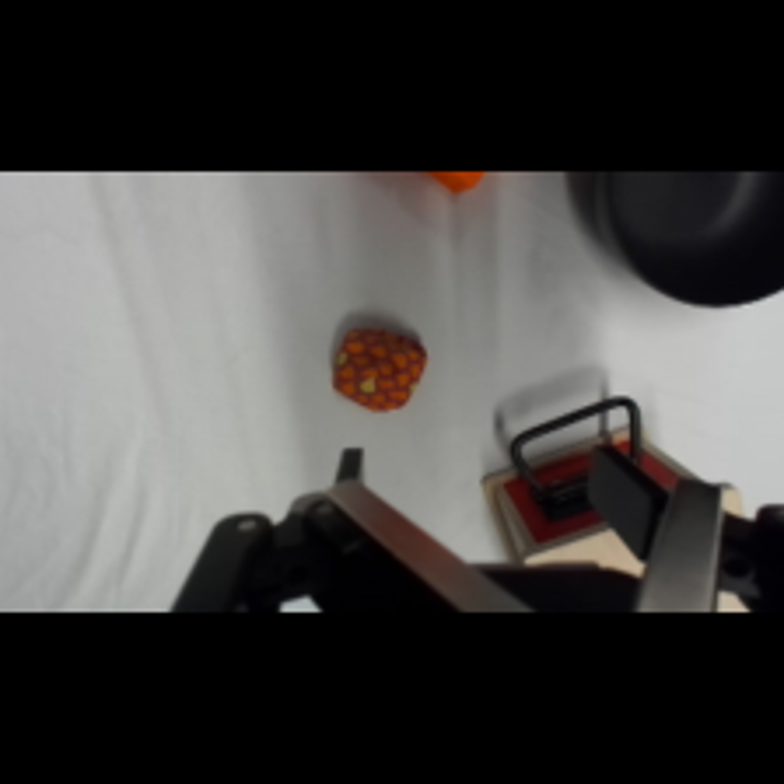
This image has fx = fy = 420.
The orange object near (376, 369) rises five centimetres from the work surface.
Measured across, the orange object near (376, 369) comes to six centimetres.
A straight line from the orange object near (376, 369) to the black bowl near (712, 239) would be twenty-eight centimetres long.
